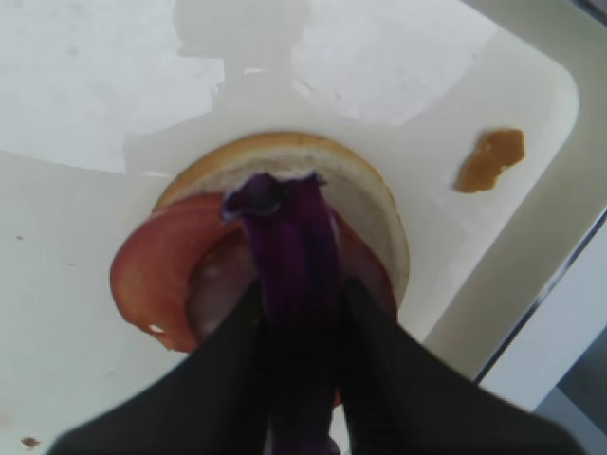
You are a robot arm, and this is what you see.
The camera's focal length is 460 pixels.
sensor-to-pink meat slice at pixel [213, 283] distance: 13.1 centimetres
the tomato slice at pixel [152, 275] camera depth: 14.1 centimetres
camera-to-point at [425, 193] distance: 16.3 centimetres
